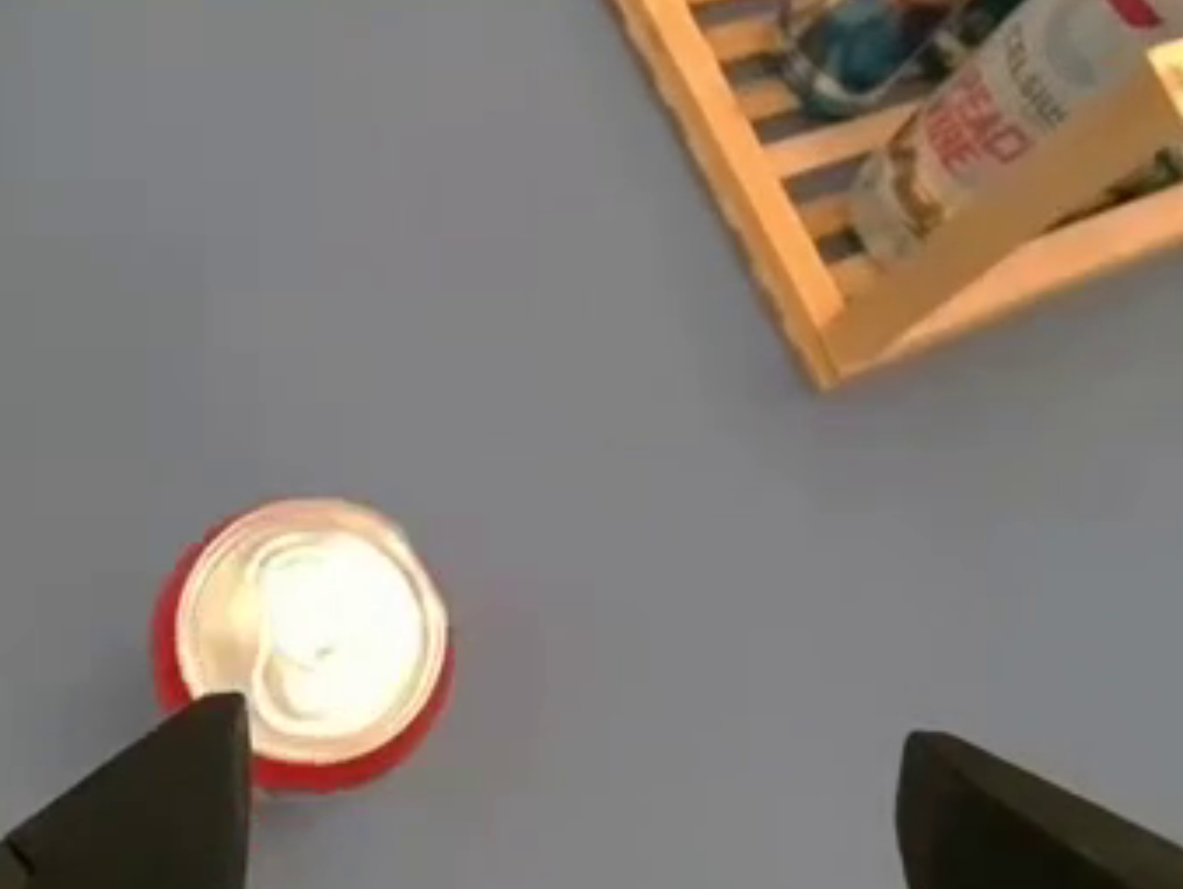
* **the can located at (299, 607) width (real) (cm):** 5.9
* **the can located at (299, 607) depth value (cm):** 23.2
